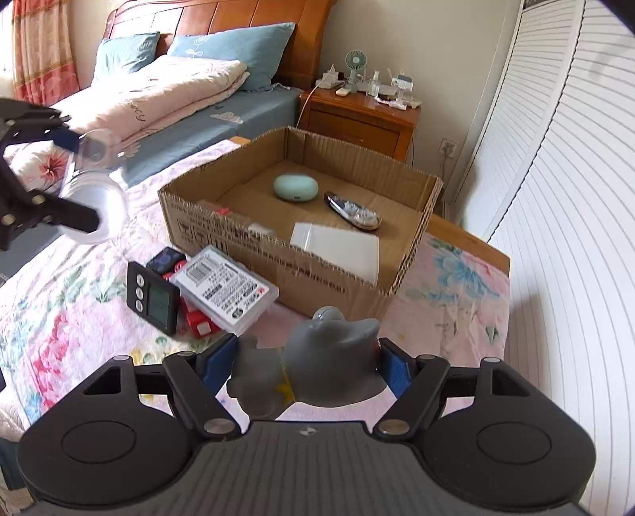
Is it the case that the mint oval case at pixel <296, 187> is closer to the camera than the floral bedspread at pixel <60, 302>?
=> no
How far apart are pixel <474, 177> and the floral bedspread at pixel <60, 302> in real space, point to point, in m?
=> 1.444 meters
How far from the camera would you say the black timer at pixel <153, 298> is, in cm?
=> 24.2 centimeters
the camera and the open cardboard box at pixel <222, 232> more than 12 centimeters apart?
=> yes
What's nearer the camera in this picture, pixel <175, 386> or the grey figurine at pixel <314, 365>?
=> pixel <175, 386>
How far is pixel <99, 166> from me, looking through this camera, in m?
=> 0.144 meters
